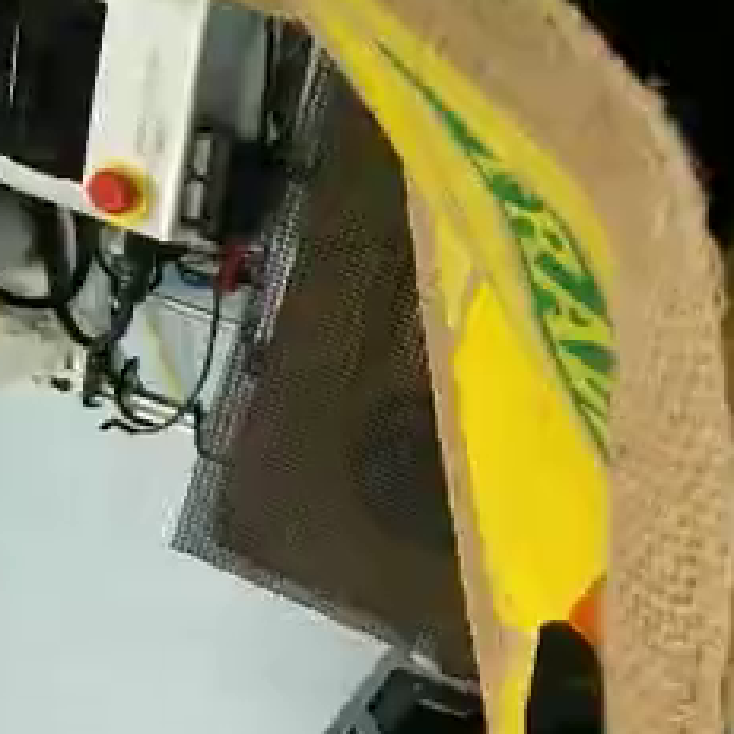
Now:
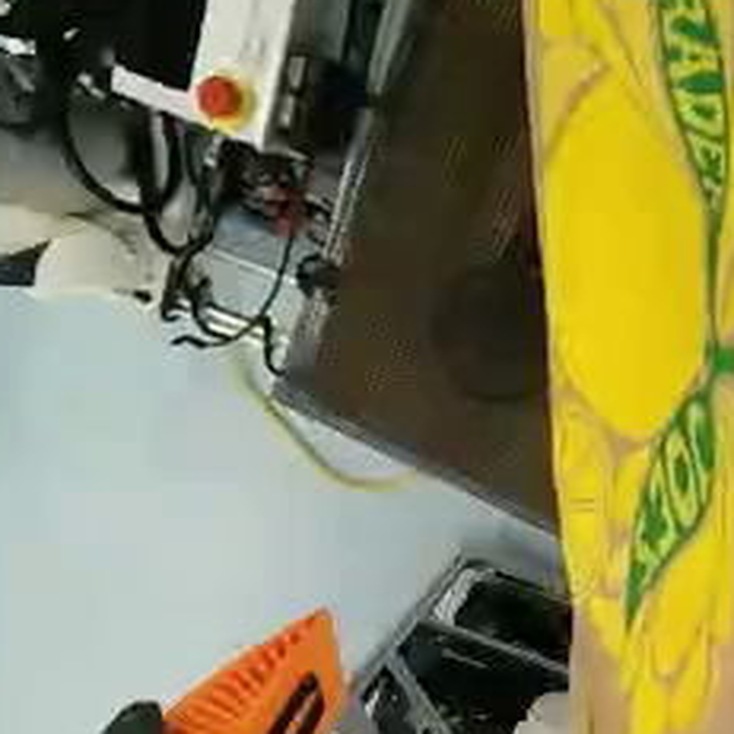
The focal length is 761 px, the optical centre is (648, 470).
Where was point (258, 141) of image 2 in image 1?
[164, 233]
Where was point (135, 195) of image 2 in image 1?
[41, 284]
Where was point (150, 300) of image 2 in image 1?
[70, 388]
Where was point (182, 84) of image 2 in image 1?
[74, 176]
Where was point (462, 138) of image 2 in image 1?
[367, 267]
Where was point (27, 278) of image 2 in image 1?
out of view
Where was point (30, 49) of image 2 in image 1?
out of view
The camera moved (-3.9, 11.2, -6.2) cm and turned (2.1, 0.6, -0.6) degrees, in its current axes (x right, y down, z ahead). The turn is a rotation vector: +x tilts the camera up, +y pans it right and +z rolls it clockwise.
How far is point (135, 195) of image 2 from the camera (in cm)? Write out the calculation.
Match in image 1: (41, 284)
Lens distortion: small
With the camera's turn undone = (41, 284) rotated by (-2.1, -0.6, 0.6) degrees = (35, 306)
Disparity in y = 306 - 195 = 111 px
Pixels from centre = 306 - 470 = -164 px
Depth = (focal length * move down - pixels from centre * move ahead) / disparity = (761 * 11.2 - (-164) * (-6.2)) / 111 = (8523.2 - 1016.8) / 111 = 7506.4 / 111 = 67.6 cm
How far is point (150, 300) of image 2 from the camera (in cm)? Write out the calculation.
Match in image 1: (70, 388)
Lens distortion: small
With the camera's turn undone = (70, 388) rotated by (-2.1, -0.6, 0.6) degrees = (60, 409)
Disparity in y = 409 - 300 = 109 px
Pixels from centre = 409 - 470 = -61 px
Depth = (focal length * move down - pixels from centre * move ahead) / disparity = (761 * 11.2 - (-61) * (-6.2)) / 109 = (8523.2 - 378.2) / 109 = 8145 / 109 = 74.7 cm
